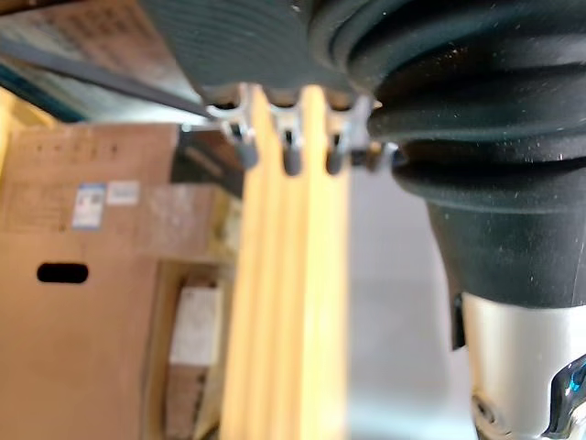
The depth of pixel <77, 248> minus the depth of pixel <433, 206> comes out to 11 inches.
Pixel <369, 93> has a depth from the camera of 3 inches.
In this photo, of pixel <384, 93> and pixel <27, 221>, the more distant one is pixel <27, 221>.
The range offset of pixel <216, 301> beyond pixel <545, 117> is 15 inches.
Going straight from pixel <545, 117> to pixel <77, 248> covers 19 inches.
